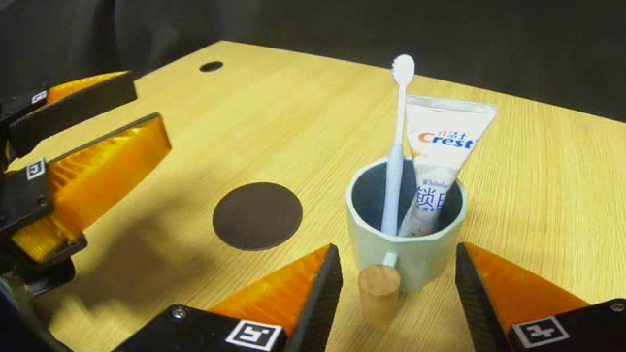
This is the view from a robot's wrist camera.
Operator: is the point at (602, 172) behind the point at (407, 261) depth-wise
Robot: yes
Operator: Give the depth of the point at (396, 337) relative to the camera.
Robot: 8.2 in
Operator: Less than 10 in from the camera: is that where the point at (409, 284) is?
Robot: yes
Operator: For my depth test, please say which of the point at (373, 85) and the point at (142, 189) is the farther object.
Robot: the point at (373, 85)
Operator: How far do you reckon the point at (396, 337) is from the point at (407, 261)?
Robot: 3.5 in
